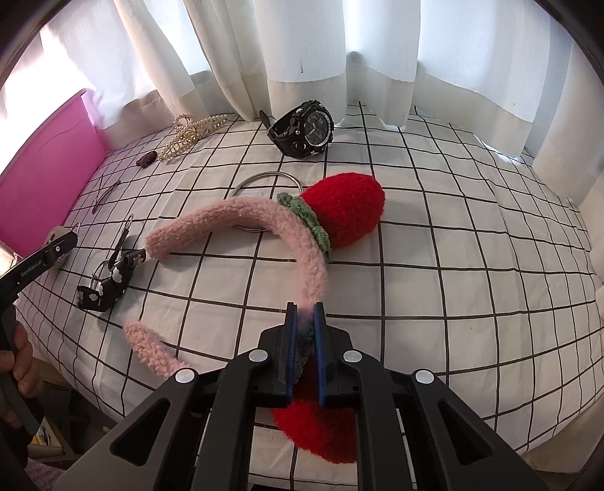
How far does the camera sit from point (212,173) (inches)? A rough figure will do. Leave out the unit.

9

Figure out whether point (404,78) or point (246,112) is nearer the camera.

point (404,78)

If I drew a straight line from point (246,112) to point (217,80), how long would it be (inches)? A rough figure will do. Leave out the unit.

3

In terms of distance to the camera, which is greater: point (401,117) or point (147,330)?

point (401,117)

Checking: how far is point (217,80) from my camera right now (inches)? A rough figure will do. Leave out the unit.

9

